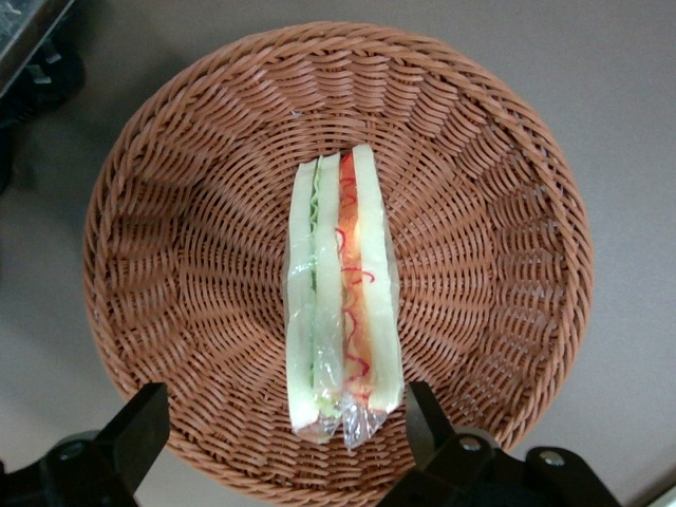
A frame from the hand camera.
Relative to the hand, does the sandwich near (342, 296) fall on the left or right? right
Please report the up or down distance, in the wrist camera image, between the gripper's pointing line and the sandwich near (342, 296). Measure in centimetres. 3.1 centimetres up
what is distance of the sandwich near (342, 296) to the camera
Measure in centimetres. approximately 18.9 centimetres
